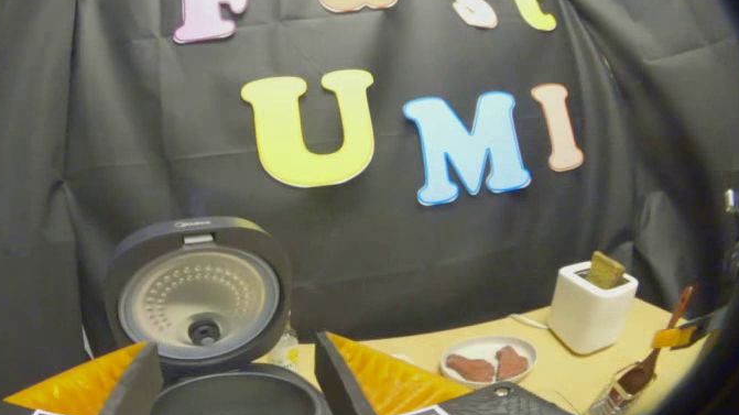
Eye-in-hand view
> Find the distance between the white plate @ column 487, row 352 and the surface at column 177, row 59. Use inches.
46.7 inches.
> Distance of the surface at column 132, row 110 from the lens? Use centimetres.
77.5 centimetres.
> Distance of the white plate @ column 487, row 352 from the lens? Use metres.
0.722 metres.
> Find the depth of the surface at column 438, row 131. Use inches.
38.3 inches.
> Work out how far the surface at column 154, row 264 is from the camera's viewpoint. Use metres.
0.341 metres.
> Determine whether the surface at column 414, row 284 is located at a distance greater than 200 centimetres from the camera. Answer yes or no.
No.
